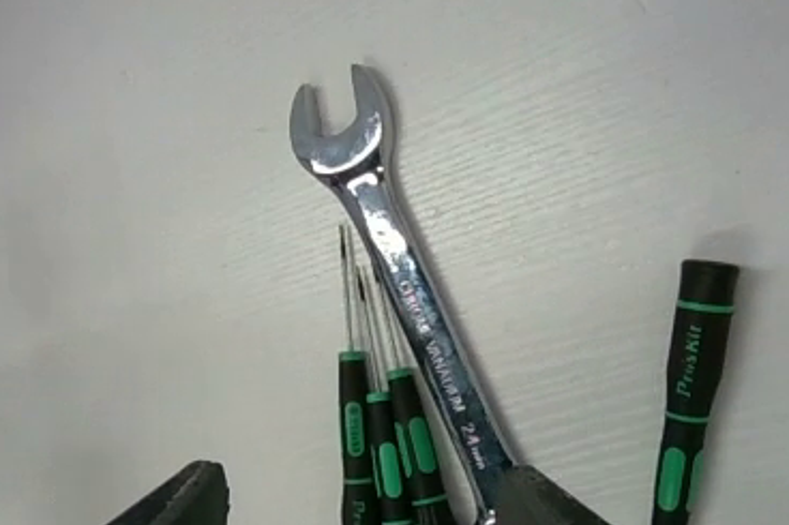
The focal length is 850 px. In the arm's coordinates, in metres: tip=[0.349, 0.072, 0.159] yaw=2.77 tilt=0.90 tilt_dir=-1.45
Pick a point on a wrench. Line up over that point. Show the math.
Wrench: at (352, 161)
Spot straight below the gripper: (603, 389)
Error right in the image ≈ -0.093 m
Error up in the image ≈ 0.082 m
Image right, in the arm's axes = (cos(yaw), sin(yaw)) = (cos(2.77), sin(2.77)) = (-0.932, 0.363)
Image up, in the arm's axes = (-sin(yaw), cos(yaw)) = (-0.363, -0.932)
Move = error right · image right + error up · image up = -0.093 · (-0.932, 0.363) + 0.082 · (-0.363, -0.932) = (0.057, -0.110) m
Target = tip + move = (0.349, 0.072) + (0.057, -0.110) = (0.406, -0.038) m
Distance to move = √(0.057² + (-0.110)²) = 0.124 m
Already lined up (within 0.02 m)? 0.124 ≥ 0.02, so no
